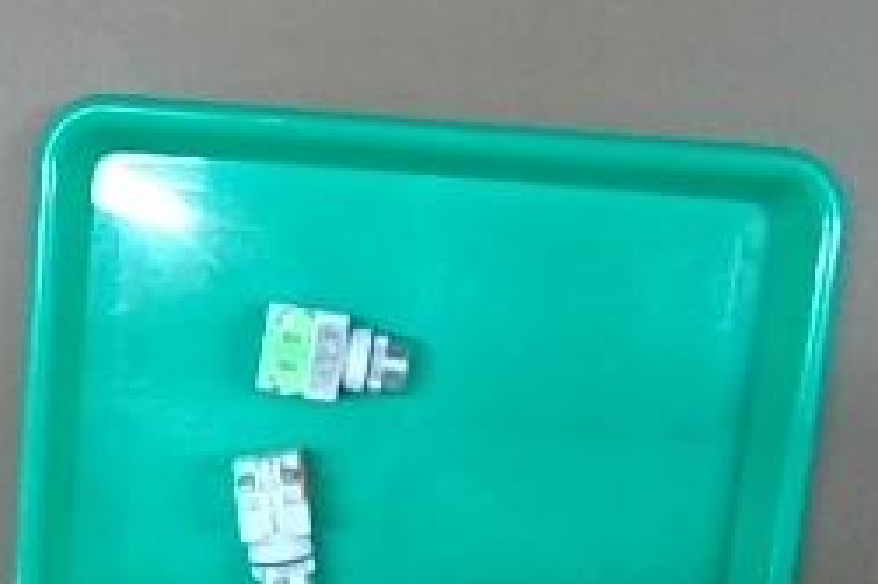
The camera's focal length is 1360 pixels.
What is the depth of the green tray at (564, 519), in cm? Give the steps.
Actual size: about 33.8 cm
Edges: (25, 380), (809, 447)
Size in the image = sqrt((809 - 25)^2 + (447 - 380)^2) = 787 px
Depth = focal length * actual size / size in the image = 1360 * 33.8 / 787 = 58.4 cm
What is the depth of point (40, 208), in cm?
57.4
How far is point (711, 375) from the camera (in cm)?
59.5
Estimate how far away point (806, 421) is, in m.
0.577
